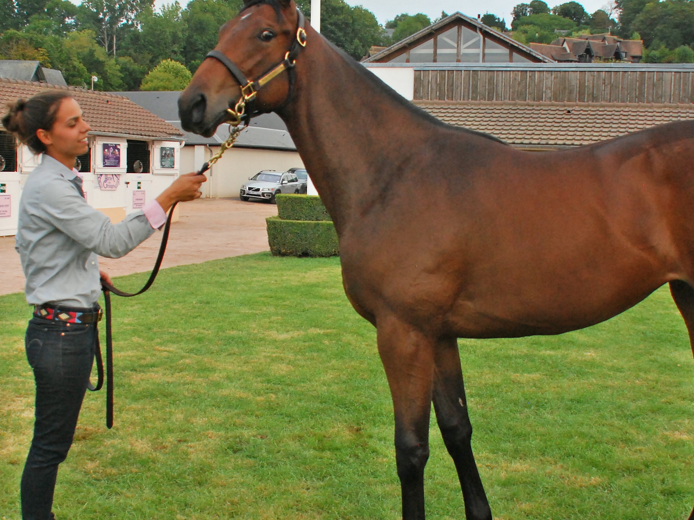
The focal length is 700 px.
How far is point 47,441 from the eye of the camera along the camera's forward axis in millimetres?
2954

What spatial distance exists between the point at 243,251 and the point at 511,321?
1388cm

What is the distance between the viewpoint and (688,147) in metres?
2.81

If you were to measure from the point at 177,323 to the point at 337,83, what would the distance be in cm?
596

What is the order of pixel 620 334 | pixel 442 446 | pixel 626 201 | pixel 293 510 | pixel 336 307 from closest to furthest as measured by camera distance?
pixel 626 201 < pixel 293 510 < pixel 442 446 < pixel 620 334 < pixel 336 307

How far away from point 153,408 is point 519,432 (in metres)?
2.72

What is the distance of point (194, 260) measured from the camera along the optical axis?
14.7 metres

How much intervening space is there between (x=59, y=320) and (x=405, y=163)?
158 cm

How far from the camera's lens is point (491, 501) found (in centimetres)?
379

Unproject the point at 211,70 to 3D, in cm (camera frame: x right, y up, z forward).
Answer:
(-52, 73, 273)

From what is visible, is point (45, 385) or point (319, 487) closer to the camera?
point (45, 385)

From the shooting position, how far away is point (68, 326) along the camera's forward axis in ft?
9.62

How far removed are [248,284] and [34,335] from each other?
8430 millimetres

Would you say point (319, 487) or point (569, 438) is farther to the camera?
point (569, 438)

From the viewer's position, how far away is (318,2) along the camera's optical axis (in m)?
15.0

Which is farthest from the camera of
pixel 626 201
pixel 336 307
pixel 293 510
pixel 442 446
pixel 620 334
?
pixel 336 307

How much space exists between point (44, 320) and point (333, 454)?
7.03 feet

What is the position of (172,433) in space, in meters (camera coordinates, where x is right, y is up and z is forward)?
(-1.20, -1.19, 4.83)

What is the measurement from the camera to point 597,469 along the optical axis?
13.7 ft

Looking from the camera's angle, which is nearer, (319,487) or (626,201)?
(626,201)

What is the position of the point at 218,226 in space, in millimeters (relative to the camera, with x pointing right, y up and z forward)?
(-4090, 1061, 22547)

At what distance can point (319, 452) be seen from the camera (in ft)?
14.7

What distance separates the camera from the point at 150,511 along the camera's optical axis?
3.65 meters
